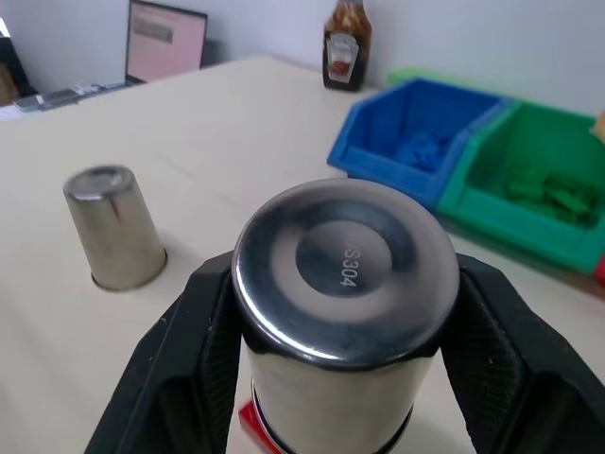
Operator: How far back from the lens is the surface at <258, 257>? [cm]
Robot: Around 7.8 cm.
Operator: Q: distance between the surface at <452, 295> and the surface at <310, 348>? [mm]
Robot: It comes to 30 mm.
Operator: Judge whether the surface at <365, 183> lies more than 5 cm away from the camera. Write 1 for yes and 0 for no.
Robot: 1
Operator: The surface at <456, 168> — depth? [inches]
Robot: Depth: 12.6 in.
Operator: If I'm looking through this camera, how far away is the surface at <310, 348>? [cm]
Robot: I'd estimate 6.5 cm.
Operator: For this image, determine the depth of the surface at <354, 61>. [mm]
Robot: It's roughly 619 mm from the lens.
